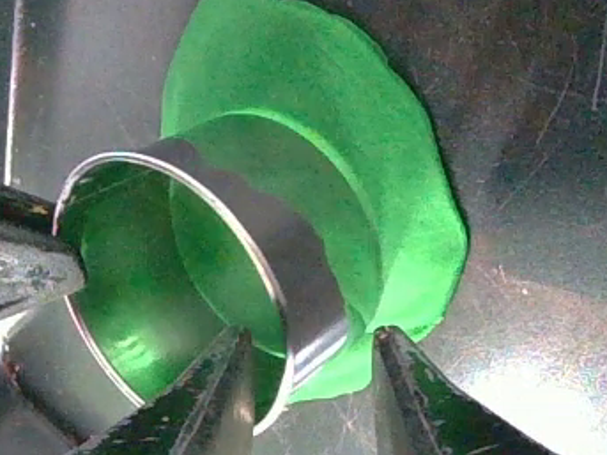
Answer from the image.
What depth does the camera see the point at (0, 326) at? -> ~30.5cm.
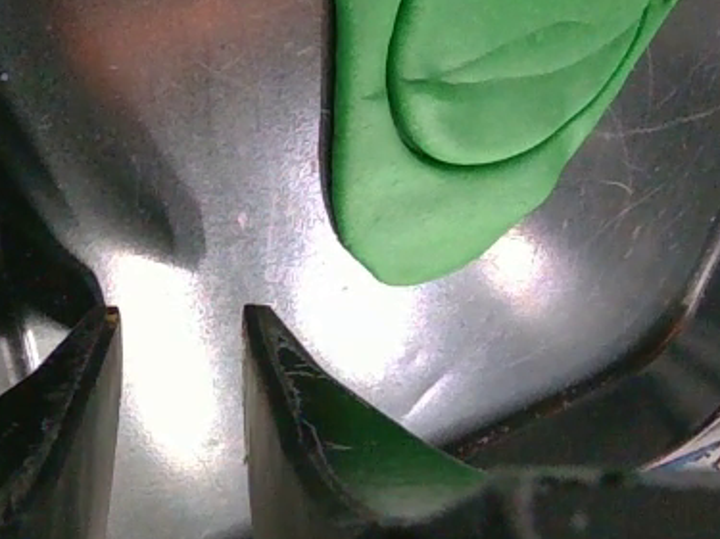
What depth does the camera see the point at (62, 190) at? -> ~12.4cm.
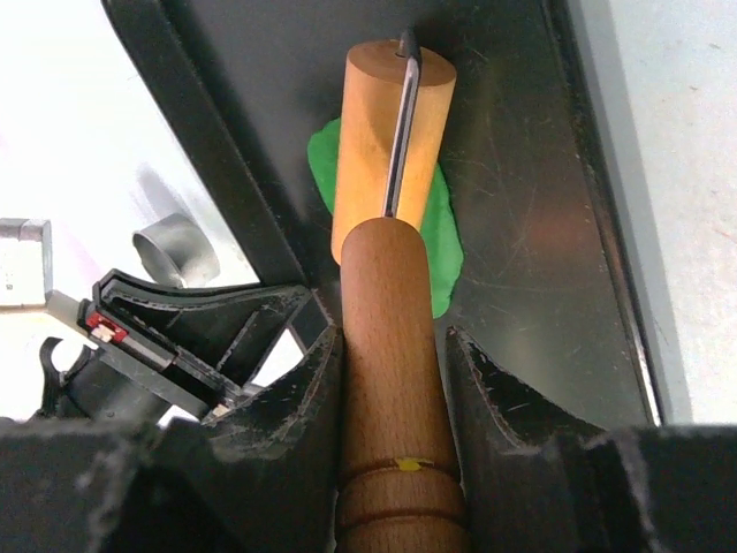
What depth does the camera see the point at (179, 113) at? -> ~28.0cm.
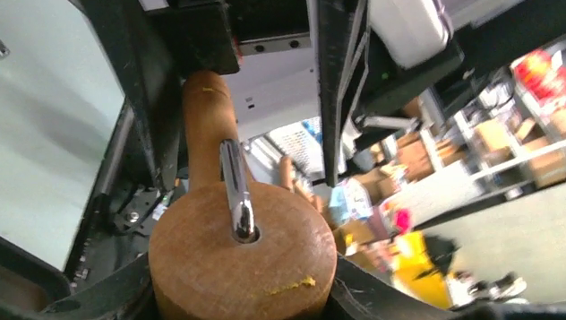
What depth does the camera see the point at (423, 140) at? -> ~451.5cm.
